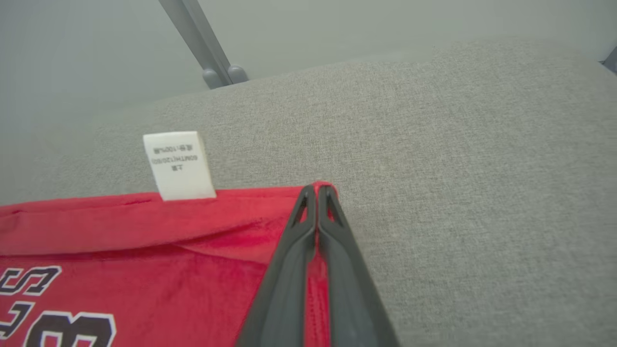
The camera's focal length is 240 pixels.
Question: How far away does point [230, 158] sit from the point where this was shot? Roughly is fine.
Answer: 21 cm

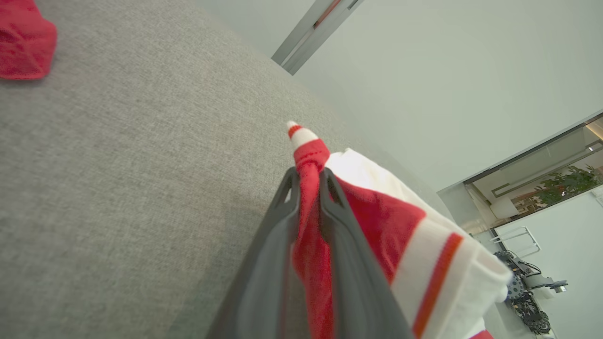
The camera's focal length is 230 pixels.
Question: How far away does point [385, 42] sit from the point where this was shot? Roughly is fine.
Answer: 61 cm

